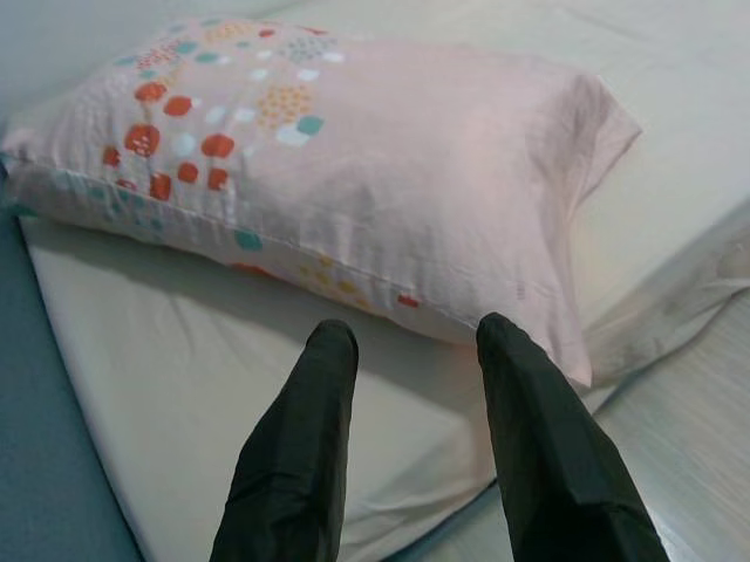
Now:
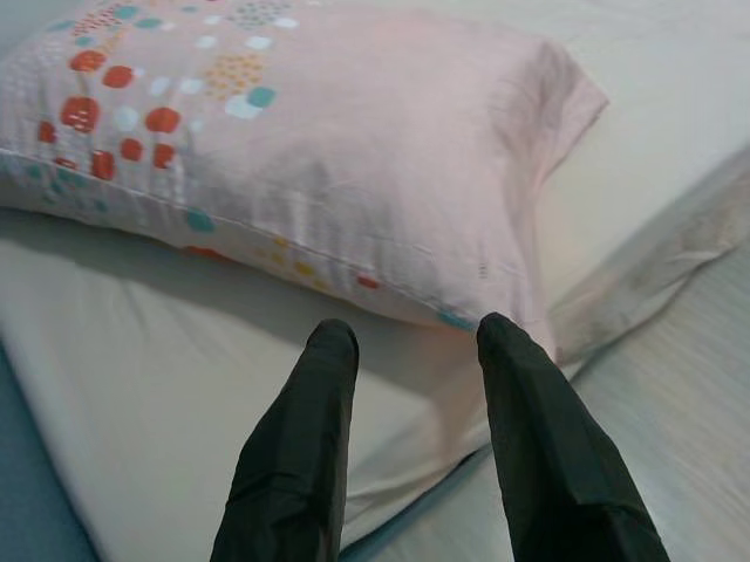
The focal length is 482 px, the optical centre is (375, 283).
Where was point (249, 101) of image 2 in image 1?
[298, 129]
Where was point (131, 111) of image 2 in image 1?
[189, 138]
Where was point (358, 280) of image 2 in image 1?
[398, 299]
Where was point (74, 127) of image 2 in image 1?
[136, 151]
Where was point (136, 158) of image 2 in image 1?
[192, 181]
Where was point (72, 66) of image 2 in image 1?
[136, 96]
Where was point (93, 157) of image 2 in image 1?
[152, 179]
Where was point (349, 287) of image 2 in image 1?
[390, 305]
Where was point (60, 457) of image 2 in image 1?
[111, 460]
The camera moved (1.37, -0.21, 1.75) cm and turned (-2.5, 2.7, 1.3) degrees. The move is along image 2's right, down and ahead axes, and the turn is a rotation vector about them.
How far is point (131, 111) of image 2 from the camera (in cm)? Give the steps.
Match in image 1: (189, 138)
Lens distortion: small
With the camera's turn undone = (189, 138) rotated by (2.5, -2.7, -1.3) degrees = (156, 116)
Shift in x = 156 - 131 = 25 px
Pixels from centre = 156 - 375 = -219 px
Depth = (focal length * move right - pixels from centre * move ahead) / shift = (482 * 1.37 - (-219) * 1.75) / 25 = (660.34 - (-383.25)) / 25 = 1043.59 / 25 = 41.7 cm
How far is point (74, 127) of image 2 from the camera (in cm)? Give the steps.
Match in image 1: (136, 151)
Lens distortion: small
With the camera's turn undone = (136, 151) rotated by (2.5, -2.7, -1.3) degrees = (100, 130)
Shift in x = 100 - 74 = 26 px
Pixels from centre = 100 - 375 = -275 px
Depth = (focal length * move right - pixels from centre * move ahead) / shift = (482 * 1.37 - (-275) * 1.75) / 26 = (660.34 - (-481.25)) / 26 = 1141.59 / 26 = 43.9 cm
